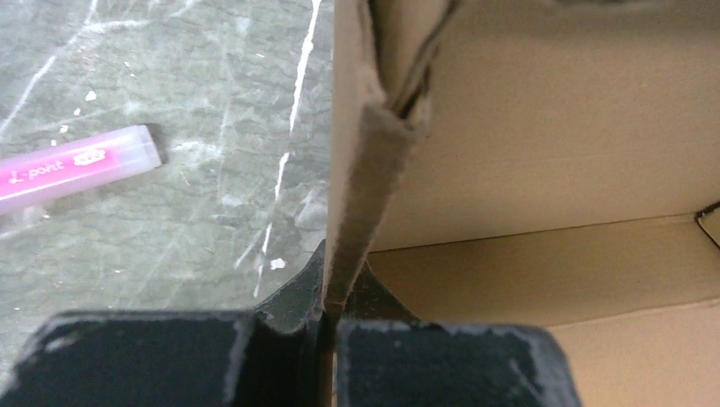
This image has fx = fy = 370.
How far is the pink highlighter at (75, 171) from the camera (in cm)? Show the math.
Physical size ≈ 2.3 cm
Opposite edges: (67, 143), (81, 190)
Size in the image = √((81 - 67)² + (190 - 143)²) = 49 px
Depth = focal length · physical size / size in the image = 370 · 2.3 / 49 = 17.4 cm
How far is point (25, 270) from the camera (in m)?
0.174
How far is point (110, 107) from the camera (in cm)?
18.6
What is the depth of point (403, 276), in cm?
21.0
